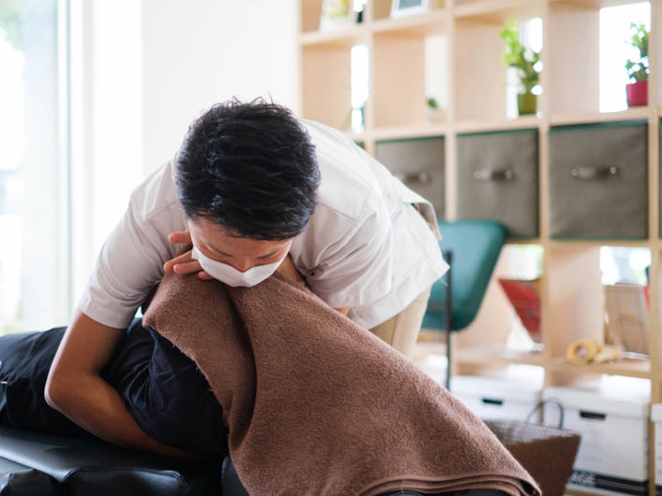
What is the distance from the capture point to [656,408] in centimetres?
240

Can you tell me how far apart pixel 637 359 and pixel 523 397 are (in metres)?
0.40

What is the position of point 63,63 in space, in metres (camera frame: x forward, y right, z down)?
(3.47, -1.18, -0.82)

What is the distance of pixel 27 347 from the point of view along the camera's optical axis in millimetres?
1482

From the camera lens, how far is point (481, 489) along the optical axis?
3.19ft

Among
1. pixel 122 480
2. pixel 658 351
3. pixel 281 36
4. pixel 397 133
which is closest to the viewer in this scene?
pixel 122 480

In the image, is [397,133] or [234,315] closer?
[234,315]

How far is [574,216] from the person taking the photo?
2.59 meters

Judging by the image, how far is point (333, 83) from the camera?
3415 millimetres

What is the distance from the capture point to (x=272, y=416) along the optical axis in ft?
3.48

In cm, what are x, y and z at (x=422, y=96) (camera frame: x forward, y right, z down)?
(332, 38, -64)

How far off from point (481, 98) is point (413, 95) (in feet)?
1.17

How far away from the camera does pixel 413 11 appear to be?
300cm

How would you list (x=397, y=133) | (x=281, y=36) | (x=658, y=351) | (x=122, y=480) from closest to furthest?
(x=122, y=480), (x=658, y=351), (x=397, y=133), (x=281, y=36)

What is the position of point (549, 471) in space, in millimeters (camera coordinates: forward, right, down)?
(2232, 614, 627)

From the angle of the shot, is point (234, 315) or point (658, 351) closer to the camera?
point (234, 315)

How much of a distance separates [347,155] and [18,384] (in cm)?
72

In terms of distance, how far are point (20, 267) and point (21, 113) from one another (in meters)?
0.66

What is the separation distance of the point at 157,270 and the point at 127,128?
2204 mm

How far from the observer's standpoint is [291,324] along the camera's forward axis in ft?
3.68

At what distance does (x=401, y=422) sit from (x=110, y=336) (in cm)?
55

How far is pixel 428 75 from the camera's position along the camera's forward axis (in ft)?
12.7
